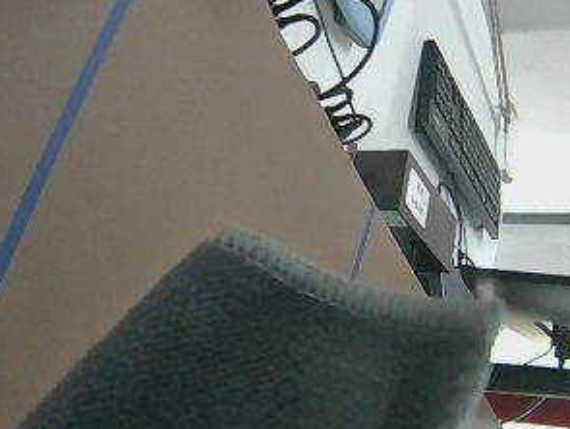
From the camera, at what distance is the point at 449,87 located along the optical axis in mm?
1208

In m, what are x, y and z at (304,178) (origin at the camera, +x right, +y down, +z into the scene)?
(0.015, -0.028, 0.707)

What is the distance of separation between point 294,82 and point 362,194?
0.18 meters

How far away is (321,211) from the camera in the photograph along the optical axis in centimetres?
74.7

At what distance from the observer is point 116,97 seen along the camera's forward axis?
0.49m

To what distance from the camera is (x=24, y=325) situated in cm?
45.6

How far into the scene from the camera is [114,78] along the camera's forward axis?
485 millimetres

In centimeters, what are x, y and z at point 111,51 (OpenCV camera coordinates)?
(-9.3, -8.7, 47.8)

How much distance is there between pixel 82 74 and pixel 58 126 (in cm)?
3.0

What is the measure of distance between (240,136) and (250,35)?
6.7cm

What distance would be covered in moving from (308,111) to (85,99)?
0.26 meters

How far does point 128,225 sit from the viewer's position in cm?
51.9

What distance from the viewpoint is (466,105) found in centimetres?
128.9

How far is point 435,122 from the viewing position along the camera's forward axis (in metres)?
1.18

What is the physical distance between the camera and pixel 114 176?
19.69 inches

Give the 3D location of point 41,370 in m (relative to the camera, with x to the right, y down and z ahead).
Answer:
(-0.129, 0.082, 0.474)
